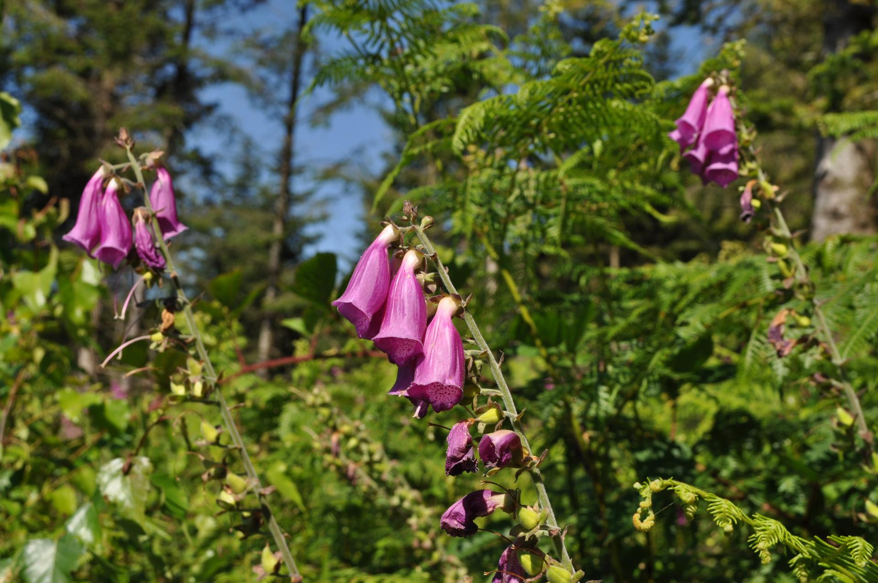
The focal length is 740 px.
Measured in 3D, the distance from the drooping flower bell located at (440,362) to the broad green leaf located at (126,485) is two hundred seventy-six millimetres.
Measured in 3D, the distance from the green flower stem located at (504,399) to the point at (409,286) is sixty-five millimetres.
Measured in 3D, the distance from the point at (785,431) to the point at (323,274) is four hundred four millimetres.
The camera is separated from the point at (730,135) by five hundred four millimetres.
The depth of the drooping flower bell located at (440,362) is three hundred fourteen millimetres.
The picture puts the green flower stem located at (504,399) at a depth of three hundred eleven millimetres.
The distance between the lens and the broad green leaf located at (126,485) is four hundred seventy-seven millimetres.
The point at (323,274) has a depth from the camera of six hundred four millimetres.
